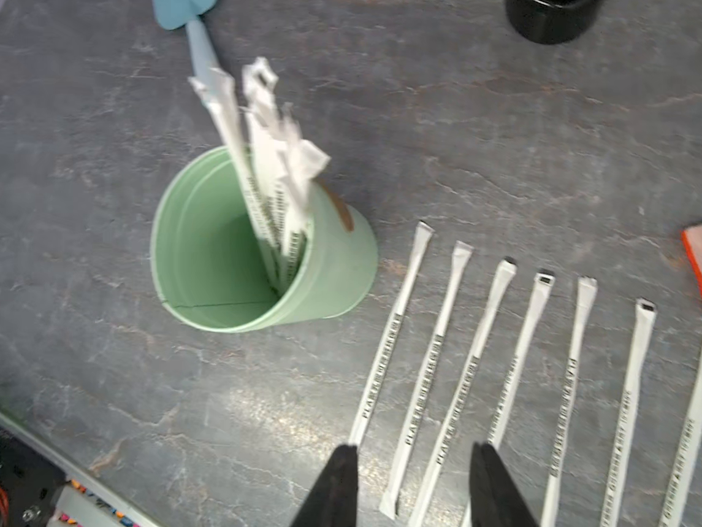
Pixel 257,362 has a depth from the camera of 0.413m.
The depth of pixel 526,107 is 0.357m.
The distance of pixel 330,401 from pixel 257,362 is about 0.079m.
Pixel 158,118 appears at a camera distance of 0.469m.
Judging by eye, pixel 328,217 is 0.263m from the camera.
The depth of pixel 147,476 is 0.438m.
